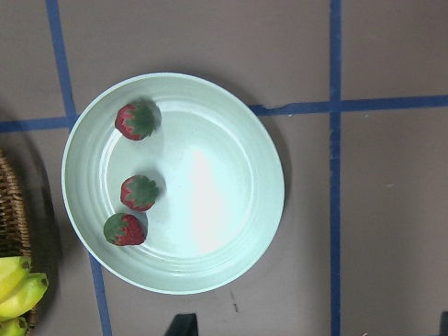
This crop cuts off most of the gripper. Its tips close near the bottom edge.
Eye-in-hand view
What's the straight-line gap from fingertip to the plate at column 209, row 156?
Answer:
10.3 inches
